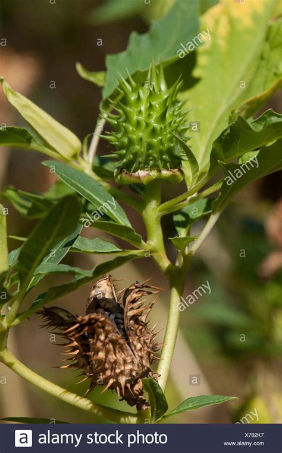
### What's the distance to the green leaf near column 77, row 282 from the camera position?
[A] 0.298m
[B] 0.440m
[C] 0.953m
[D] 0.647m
[A]

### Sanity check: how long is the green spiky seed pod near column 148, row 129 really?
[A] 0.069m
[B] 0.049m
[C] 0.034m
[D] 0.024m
[B]

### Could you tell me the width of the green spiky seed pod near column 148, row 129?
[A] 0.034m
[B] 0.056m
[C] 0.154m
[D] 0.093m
[A]

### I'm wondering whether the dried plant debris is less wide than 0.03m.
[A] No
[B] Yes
[A]

